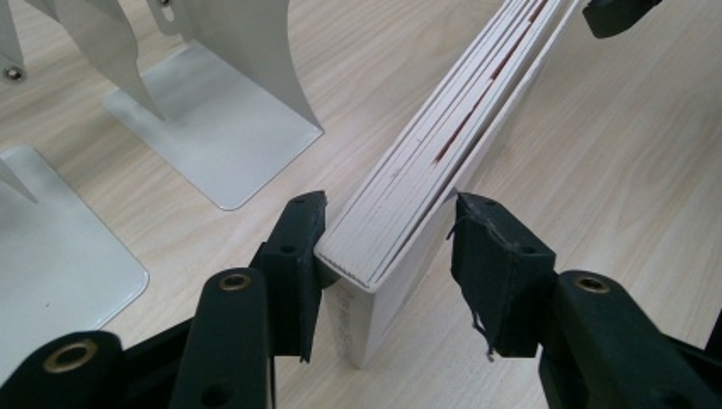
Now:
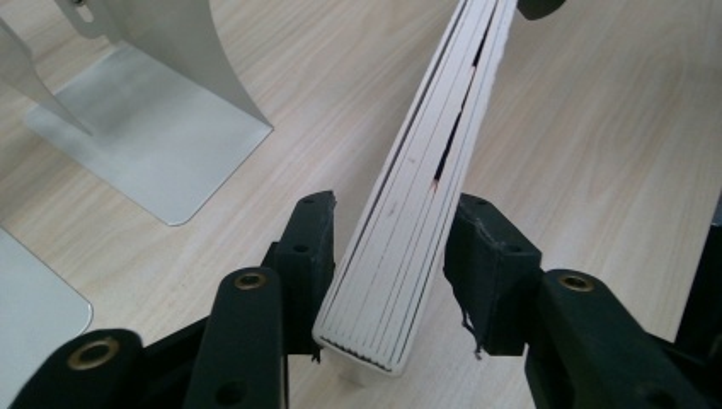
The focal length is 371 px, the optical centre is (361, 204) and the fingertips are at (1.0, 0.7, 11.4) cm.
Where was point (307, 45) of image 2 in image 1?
[361, 58]
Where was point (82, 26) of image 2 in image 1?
[163, 24]
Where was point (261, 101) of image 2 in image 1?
[315, 105]
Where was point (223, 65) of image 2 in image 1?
[287, 66]
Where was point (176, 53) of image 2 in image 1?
[242, 53]
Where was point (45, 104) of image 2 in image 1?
[126, 88]
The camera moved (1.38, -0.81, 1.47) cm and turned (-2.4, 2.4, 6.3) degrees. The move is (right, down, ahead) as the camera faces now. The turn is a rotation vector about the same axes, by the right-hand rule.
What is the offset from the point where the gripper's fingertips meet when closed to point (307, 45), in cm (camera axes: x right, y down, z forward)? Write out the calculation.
In image 1: (361, 58)
Lens distortion: small
Without the rotation = (361, 58) rotated by (2.4, -2.4, -6.3) degrees = (328, 41)
Shift in x = 328 - 307 = 21 px
Pixels from centre = 328 - 361 = -33 px
Depth = (focal length × move right - pixels from centre × move ahead) / shift = (371 × 1.38 - (-33) × 1.47) / 21 = (511.98 - (-48.51)) / 21 = 560.49 / 21 = 26.7 cm
Right of the camera ≈ -3.9 cm
Down from the camera ≈ -11.6 cm
From the fingertips = (right, down, depth) - fingertips = (-3.9, -11.6, 26.7) - (1.0, 0.7, 11.4) = (-4.9, -12.3, 15.3) cm
Would the fingertips close on that exact spot? no
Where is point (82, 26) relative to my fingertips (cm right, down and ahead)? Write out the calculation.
In image 1: (163, 24)
Lens distortion: small
Without the rotation = (163, 24) rotated by (2.4, -2.4, -6.3) degrees = (118, 25)
Shift in x = 118 - 82 = 36 px
Pixels from centre = 118 - 361 = -243 px
Depth = (focal length × move right - pixels from centre × move ahead) / shift = (371 × 1.38 - (-243) × 1.47) / 36 = (511.98 - (-357.21)) / 36 = 869.19 / 36 = 24.1 cm
Right of the camera ≈ -18.3 cm
Down from the camera ≈ -11.7 cm
From the fingertips = (right, down, depth) - fingertips = (-18.3, -11.7, 24.1) - (1.0, 0.7, 11.4) = (-19.3, -12.4, 12.7) cm
Would the fingertips close on that exact spot? no
